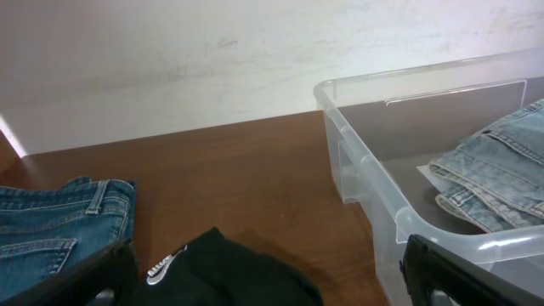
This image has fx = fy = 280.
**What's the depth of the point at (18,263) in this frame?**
10.9in.

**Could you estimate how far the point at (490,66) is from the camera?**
13.6in.

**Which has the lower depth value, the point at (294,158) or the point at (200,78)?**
The point at (294,158).

